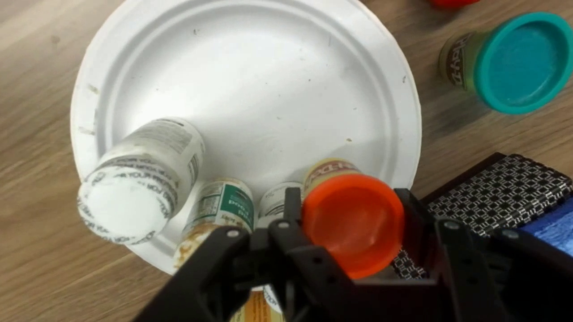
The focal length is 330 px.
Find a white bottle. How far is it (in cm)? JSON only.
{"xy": [143, 178], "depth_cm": 14.2}
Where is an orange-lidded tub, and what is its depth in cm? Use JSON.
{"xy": [353, 227], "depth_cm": 15.0}
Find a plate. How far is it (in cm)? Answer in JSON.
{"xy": [250, 80], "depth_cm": 21.1}
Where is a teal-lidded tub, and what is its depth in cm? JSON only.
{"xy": [521, 62], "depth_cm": 17.5}
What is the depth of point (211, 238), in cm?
11.5
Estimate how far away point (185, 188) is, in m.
0.17
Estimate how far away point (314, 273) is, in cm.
9.0
